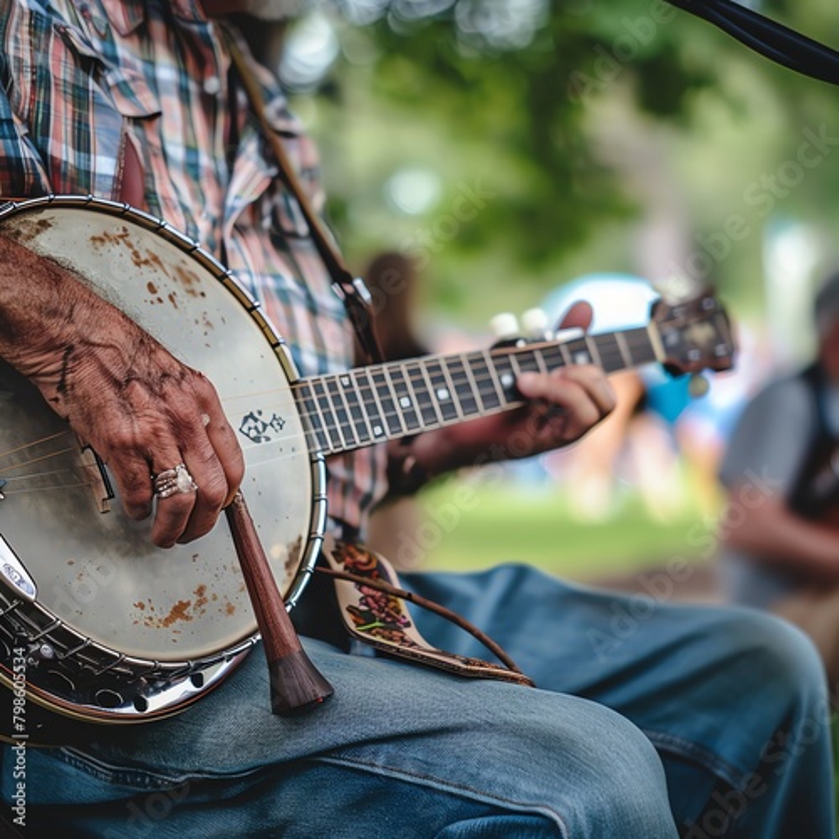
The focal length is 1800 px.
Operator: the depth at the banjo neck (meters)? Leave out the unit.
Robot: 1.6
Operator: How far does the camera sit from the wooden handle (meters)? Leave out the unit.
Robot: 1.4
Operator: Need the closer of pixel (272,408) and pixel (646,656) to the camera.
Robot: pixel (272,408)
Operator: What's the range from the camera to pixel (22,150) (meters)? Leave out the unit.
Robot: 1.4
Operator: Now find how far pixel (646,656) is from the banjo neck @ (447,388). (in meters) Leave out the unit.
Robot: 0.3
Operator: How far is it from pixel (17,114) over to the wooden handle @ (274,623) (meters)? Leave out the unit.
Robot: 0.5
Operator: Let me know the depth of pixel (17,114). (in meters) Leave out the unit.
Robot: 1.4
Operator: In the actual world, pixel (272,408) is how far from pixel (22,150) (meters)? Leave out the unit.
Robot: 0.3
